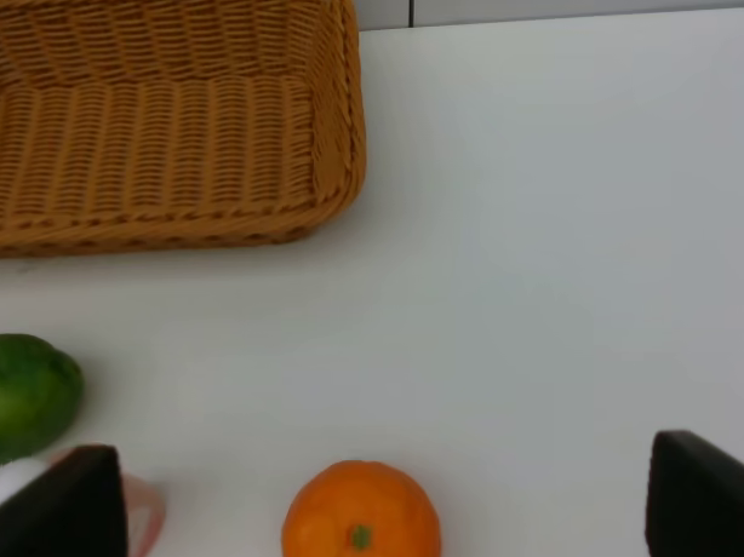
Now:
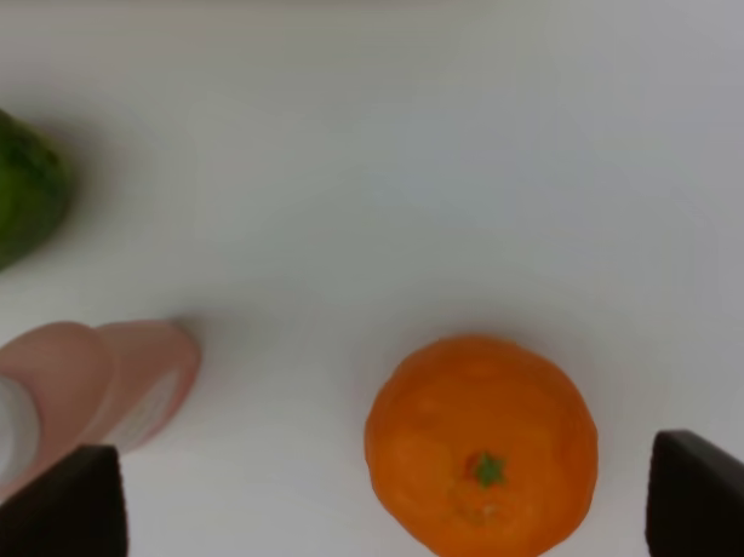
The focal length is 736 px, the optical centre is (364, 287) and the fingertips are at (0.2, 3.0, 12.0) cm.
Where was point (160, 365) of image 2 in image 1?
[138, 496]
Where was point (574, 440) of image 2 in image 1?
[417, 514]
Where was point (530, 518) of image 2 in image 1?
out of view
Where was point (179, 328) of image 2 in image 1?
[153, 487]
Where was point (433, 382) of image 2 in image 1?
[323, 488]
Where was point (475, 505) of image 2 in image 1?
out of view
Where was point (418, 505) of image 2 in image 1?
out of view
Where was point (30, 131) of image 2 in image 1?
[64, 352]
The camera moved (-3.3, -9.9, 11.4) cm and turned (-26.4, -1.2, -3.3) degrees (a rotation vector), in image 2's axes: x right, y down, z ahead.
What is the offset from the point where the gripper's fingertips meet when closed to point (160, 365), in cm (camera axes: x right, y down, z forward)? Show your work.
Same point in image 1: (138, 496)
Lens distortion: small
Corrected for the turn = (138, 496) rotated by (26.4, 1.2, 3.3) degrees = (157, 137)
Parallax in y = 137 - 365 = -228 px
Pixels from centre = 137 - 287 = -150 px
Depth = (focal length * move down - pixels from centre * move ahead) / parallax = (736 * (-9.9) - (-150) * 11.4) / (-228) = (-7286.4 - (-1710)) / (-228) = -5576.4 / (-228) = 24.5 cm
Right of the camera = (x - centre x) * depth / focal length = (160 - 364) * 24.5 / 736 = -6.8 cm
Down from the camera = (y - centre y) * depth / focal length = (365 - 287) * 24.5 / 736 = 2.6 cm
Offset = (right, down, depth) - fingertips = (-6.8, 2.6, 24.5) - (0.2, 3.0, 12.0) = (-7.0, -0.4, 12.5) cm
Is that point where the fingertips would close? no
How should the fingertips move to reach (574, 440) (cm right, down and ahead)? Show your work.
Same point in image 1: (417, 514)
Lens distortion: small
Corrected for the turn = (417, 514) rotated by (26.4, 1.2, 3.3) degrees = (428, 170)
Parallax in y = 170 - 440 = -270 px
Pixels from centre = 170 - 287 = -117 px
Depth = (focal length * move down - pixels from centre * move ahead) / parallax = (736 * (-9.9) - (-117) * 11.4) / (-270) = (-7286.4 - (-1333.8)) / (-270) = -5952.6 / (-270) = 22.0 cm
Right of the camera = (x - centre x) * depth / focal length = (574 - 364) * 22.0 / 736 = 6.3 cm
Down from the camera = (y - centre y) * depth / focal length = (440 - 287) * 22.0 / 736 = 4.6 cm
Offset = (right, down, depth) - fingertips = (6.3, 4.6, 22.0) - (0.2, 3.0, 12.0) = (6.1, 1.6, 10.0) cm
Is that point where the fingertips would close? no
